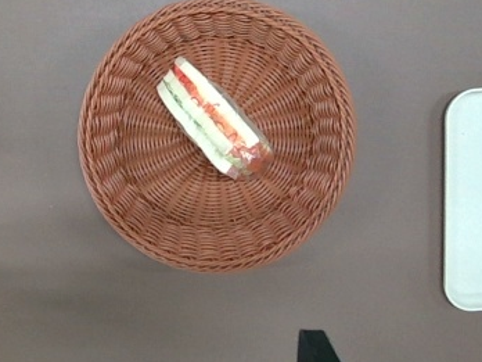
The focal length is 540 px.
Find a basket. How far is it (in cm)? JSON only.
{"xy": [125, 172], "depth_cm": 61.6}
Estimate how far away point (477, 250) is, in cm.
63.9
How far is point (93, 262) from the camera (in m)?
0.647
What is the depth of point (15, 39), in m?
0.609
